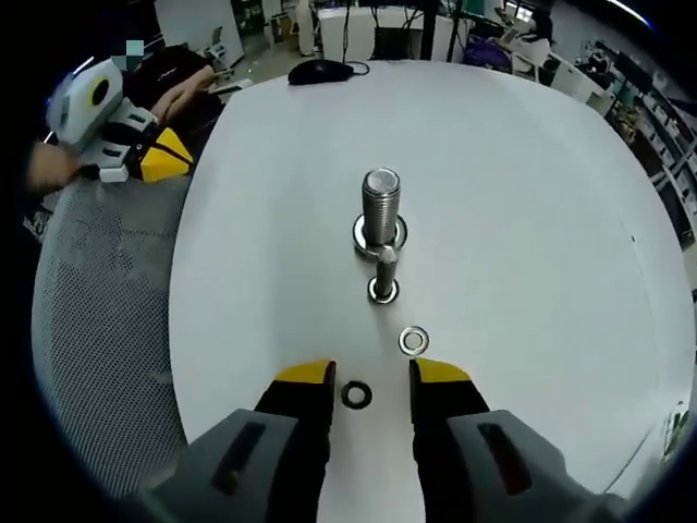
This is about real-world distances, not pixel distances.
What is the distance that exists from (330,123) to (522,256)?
24.7 cm

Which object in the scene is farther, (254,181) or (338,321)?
(254,181)

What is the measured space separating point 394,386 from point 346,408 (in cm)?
3.4

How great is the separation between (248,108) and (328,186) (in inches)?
10.00

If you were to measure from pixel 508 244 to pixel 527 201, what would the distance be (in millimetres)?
68

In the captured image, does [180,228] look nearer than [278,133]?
Yes

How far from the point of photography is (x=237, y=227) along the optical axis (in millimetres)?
183

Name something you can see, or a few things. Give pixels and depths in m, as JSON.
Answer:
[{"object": "dark washer", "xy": [356, 394], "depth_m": 0.128}, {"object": "white desk", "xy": [524, 195], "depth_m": 0.187}, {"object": "threaded stud", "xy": [382, 271], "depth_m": 0.109}]

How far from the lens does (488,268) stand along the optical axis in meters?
0.158

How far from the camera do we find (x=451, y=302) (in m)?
0.150

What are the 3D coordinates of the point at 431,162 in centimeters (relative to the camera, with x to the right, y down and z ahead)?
(6.8, -9.3, 20.4)

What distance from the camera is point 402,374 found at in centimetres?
13.2

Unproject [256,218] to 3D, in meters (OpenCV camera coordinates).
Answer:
(-0.093, -0.035, 0.185)

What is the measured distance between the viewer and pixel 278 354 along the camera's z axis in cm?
13.9

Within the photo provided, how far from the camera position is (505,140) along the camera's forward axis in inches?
8.87

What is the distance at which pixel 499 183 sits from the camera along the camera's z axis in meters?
0.193

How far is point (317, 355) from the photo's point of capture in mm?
139

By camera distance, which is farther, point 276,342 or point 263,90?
point 263,90
